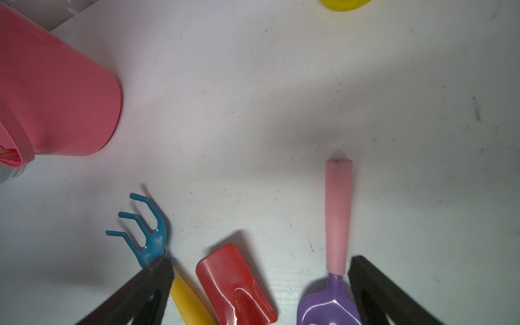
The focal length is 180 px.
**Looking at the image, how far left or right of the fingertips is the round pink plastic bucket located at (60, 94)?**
For the fingers to line up with the round pink plastic bucket located at (60, 94), the hand should shift 26.5cm left.

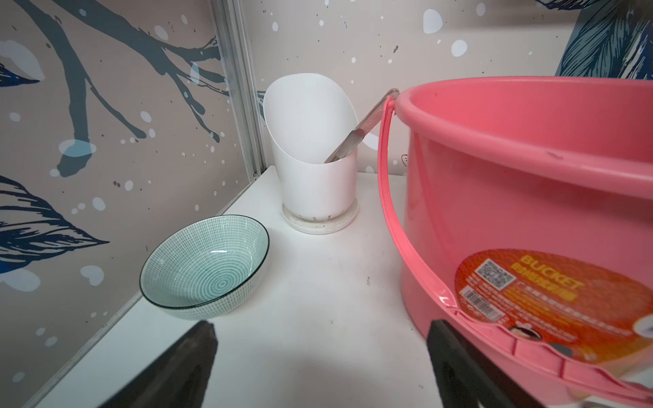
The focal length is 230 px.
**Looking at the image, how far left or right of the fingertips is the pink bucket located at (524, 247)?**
For the fingers to line up with the pink bucket located at (524, 247), the hand should shift 9.1cm right.

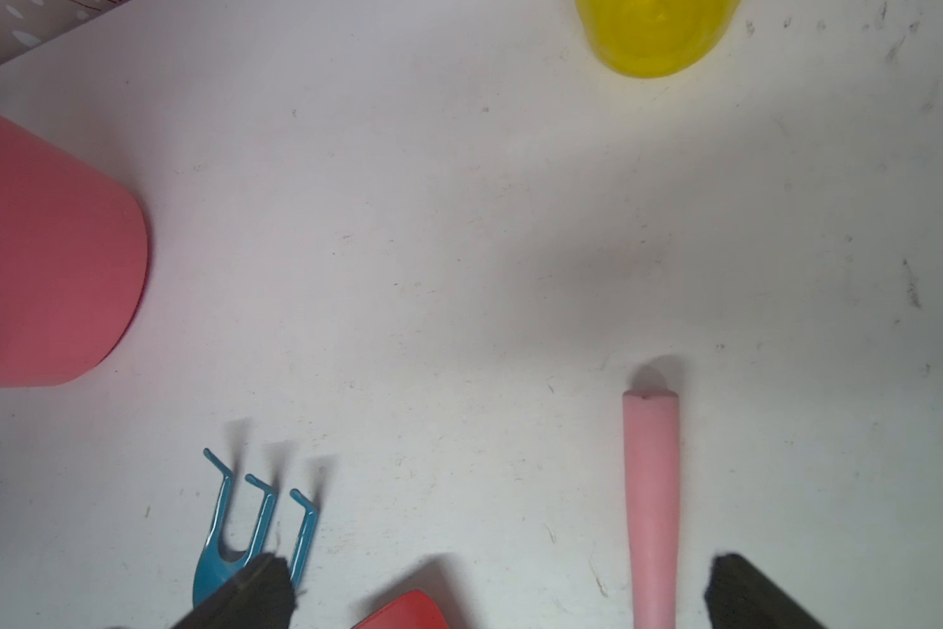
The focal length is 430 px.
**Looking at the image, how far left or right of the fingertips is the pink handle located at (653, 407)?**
For the fingers to line up with the pink handle located at (653, 407), the hand should shift 6.8cm right.

